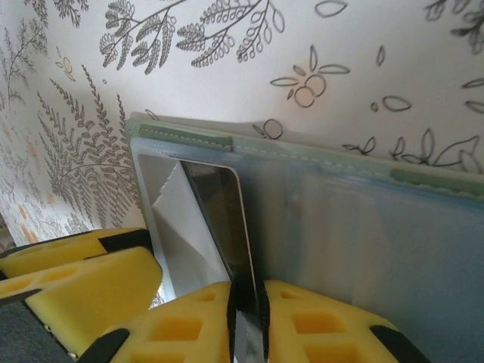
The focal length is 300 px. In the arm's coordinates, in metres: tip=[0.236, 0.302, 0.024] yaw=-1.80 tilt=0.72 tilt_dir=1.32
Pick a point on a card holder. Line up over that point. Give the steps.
Card holder: pixel (185, 136)
Spot straight below the gripper: (253, 289)
Error right in the picture ≈ -0.034 m
Error up in the picture ≈ 0.043 m
Picture right, in the arm's axes = (cos(yaw), sin(yaw)) = (cos(-1.80), sin(-1.80)) = (-0.227, -0.974)
Picture up, in the arm's axes = (-sin(yaw), cos(yaw)) = (0.974, -0.227)
Move = error right × picture right + error up × picture up = -0.034 × (-0.227, -0.974) + 0.043 × (0.974, -0.227) = (0.050, 0.023) m
Target = tip + move = (0.236, 0.302) + (0.050, 0.023) = (0.286, 0.325) m
Length of the move = √(0.050² + 0.023²) = 0.055 m
Lined up to begin with (within 0.02 m)? 0.055 ≥ 0.02, so no
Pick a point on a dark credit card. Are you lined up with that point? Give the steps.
Dark credit card: pixel (224, 219)
Spot straight below the gripper: (253, 289)
Error right in the picture ≈ -0.013 m
Error up in the picture ≈ 0.021 m
Picture right, in the arm's axes = (cos(yaw), sin(yaw)) = (cos(-1.80), sin(-1.80)) = (-0.227, -0.974)
Picture up, in the arm's axes = (-sin(yaw), cos(yaw)) = (0.974, -0.227)
Move = error right × picture right + error up × picture up = -0.013 × (-0.227, -0.974) + 0.021 × (0.974, -0.227) = (0.023, 0.008) m
Target = tip + move = (0.236, 0.302) + (0.023, 0.008) = (0.259, 0.310) m
Length of the move = √(0.023² + 0.008²) = 0.024 m
Lined up (within 0.02 m)? 0.024 ≥ 0.02, so no
